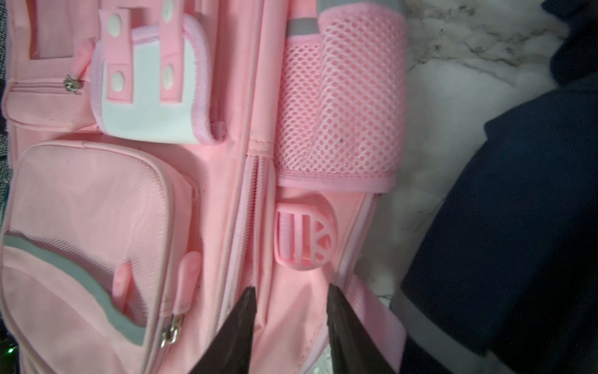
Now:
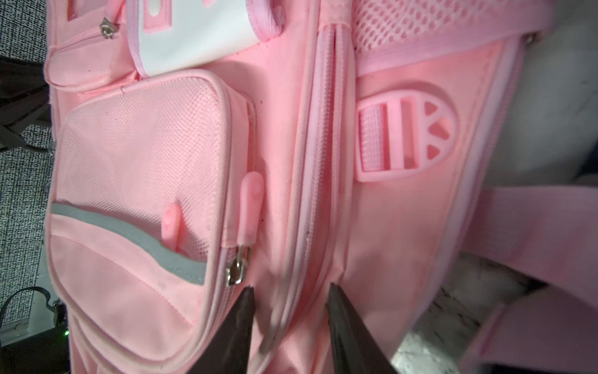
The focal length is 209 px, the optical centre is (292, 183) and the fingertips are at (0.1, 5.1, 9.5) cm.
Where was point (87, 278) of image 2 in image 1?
[40, 315]
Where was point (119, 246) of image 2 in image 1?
[73, 290]
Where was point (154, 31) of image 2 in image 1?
[117, 103]
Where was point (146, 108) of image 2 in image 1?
[104, 169]
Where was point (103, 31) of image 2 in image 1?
[67, 86]
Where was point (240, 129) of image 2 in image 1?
[182, 216]
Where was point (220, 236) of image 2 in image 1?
[159, 307]
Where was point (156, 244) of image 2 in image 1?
[107, 300]
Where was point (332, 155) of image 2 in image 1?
[253, 248]
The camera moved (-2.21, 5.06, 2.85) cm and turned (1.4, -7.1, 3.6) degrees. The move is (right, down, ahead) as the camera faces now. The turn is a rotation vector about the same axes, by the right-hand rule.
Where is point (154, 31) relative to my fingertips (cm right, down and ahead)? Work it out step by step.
Same point in image 1: (117, 103)
Lens distortion: small
Corrected for the turn = (117, 103) rotated by (-1.4, 7.1, -3.6) degrees = (154, 125)
Disparity in y = 125 − 31 = 94 px
Pixels from centre = 125 − 183 = -58 px
Depth = (focal length × move down − pixels from centre × move ahead) / disparity = (209 × 5.06 − (-58) × 2.85) / 94 = (1057.54 − (-165.3)) / 94 = 1222.84 / 94 = 13.0 cm
Right of the camera ≈ -8.6 cm
Down from the camera ≈ -8.8 cm
Offset = (right, down, depth) − fingertips = (-8.6, -8.8, 13.0) − (0.1, 5.1, 9.5) = (-8.7, -13.9, 3.5) cm
If I closed now, would that point be between the fingertips? no
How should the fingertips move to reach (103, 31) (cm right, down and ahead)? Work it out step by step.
Same point in image 1: (67, 86)
Lens distortion: small
Corrected for the turn = (67, 86) rotated by (-1.4, 7.1, -3.6) degrees = (114, 114)
Disparity in y = 114 − 31 = 83 px
Pixels from centre = 114 − 183 = -69 px
Depth = (focal length × move down − pixels from centre × move ahead) / disparity = (209 × 5.06 − (-69) × 2.85) / 83 = (1057.54 − (-196.65)) / 83 = 1254.19 / 83 = 15.1 cm
Right of the camera ≈ -13.6 cm
Down from the camera ≈ -10.2 cm
Offset = (right, down, depth) − fingertips = (-13.6, -10.2, 15.1) − (0.1, 5.1, 9.5) = (-13.7, -15.3, 5.6) cm
If I closed now, would that point be between the fingertips? no
